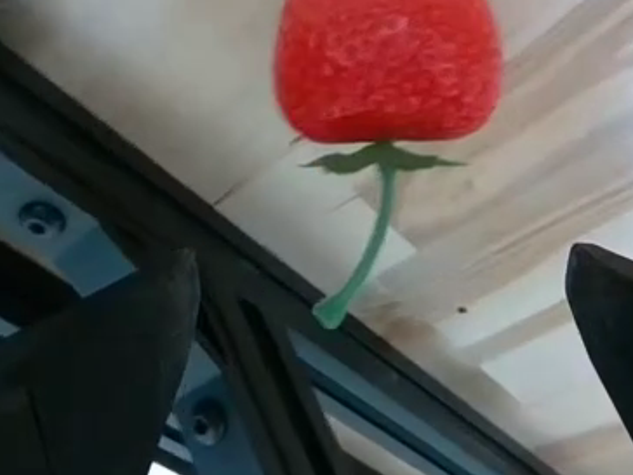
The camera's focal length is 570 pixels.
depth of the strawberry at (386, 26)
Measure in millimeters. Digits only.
84
